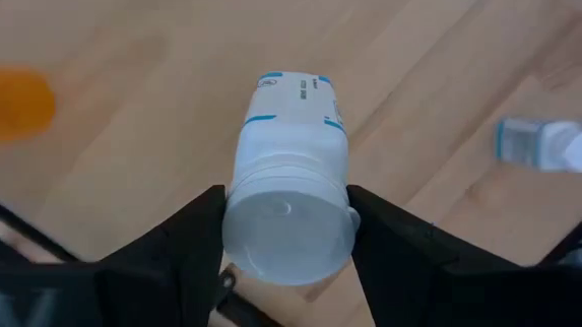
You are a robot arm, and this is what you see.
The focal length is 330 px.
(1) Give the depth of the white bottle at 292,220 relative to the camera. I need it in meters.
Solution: 0.090 meters
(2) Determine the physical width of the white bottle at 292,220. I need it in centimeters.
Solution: 3.4 centimeters
